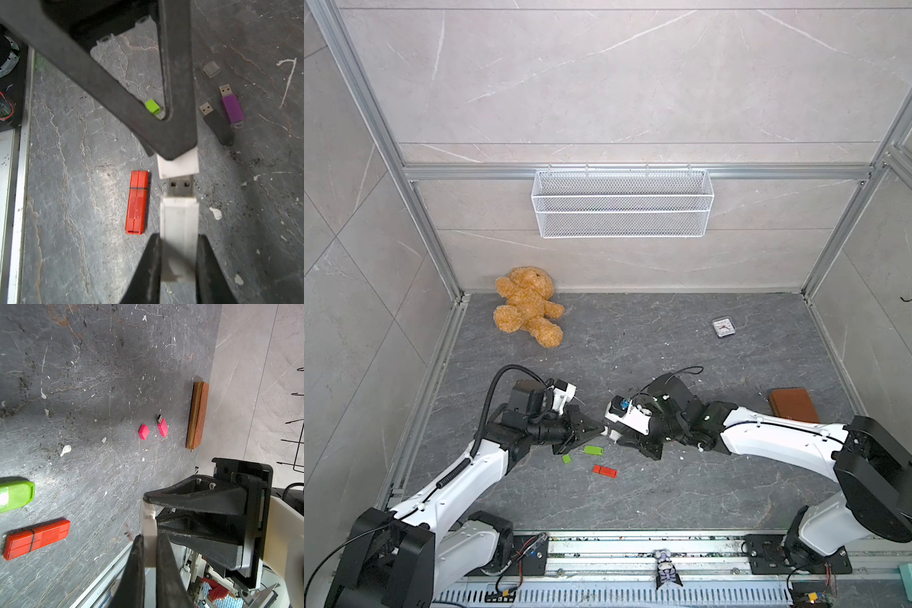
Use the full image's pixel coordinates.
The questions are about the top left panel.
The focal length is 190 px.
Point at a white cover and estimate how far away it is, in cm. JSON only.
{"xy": [177, 165], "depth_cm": 8.2}
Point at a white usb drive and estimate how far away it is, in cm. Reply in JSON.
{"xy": [178, 220], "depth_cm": 8.7}
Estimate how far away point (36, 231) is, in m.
0.191
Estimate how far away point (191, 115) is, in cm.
7.6
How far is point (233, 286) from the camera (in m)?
0.163
